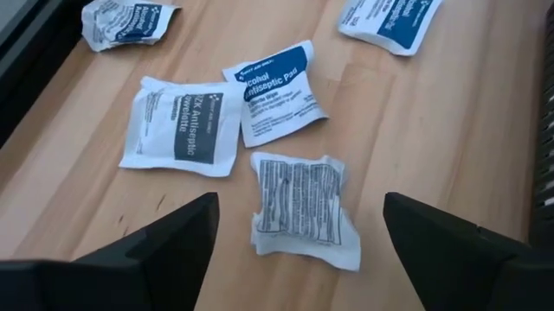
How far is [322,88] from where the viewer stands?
0.144m

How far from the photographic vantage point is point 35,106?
0.488 ft

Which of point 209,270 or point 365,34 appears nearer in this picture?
point 209,270

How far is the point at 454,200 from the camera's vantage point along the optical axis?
122 mm

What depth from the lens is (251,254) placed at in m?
0.119

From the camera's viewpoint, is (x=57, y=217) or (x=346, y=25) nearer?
(x=57, y=217)

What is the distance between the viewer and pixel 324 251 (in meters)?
0.114

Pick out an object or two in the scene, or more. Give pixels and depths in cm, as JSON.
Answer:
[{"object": "crinkled white packet", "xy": [299, 207], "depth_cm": 12.0}]

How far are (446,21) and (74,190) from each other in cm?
21.3

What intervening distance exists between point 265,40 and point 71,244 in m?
0.139

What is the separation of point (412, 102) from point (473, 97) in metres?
0.031

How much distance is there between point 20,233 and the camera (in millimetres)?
127

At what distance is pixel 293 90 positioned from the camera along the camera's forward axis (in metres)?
0.139

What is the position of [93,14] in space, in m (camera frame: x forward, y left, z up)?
(0.155, 0.104, 0.081)

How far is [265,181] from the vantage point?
12.7 cm

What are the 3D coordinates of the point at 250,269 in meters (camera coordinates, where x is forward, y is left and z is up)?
(0.117, 0.012, -0.047)

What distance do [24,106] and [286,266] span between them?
0.158 metres

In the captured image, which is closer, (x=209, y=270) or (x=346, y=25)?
(x=209, y=270)
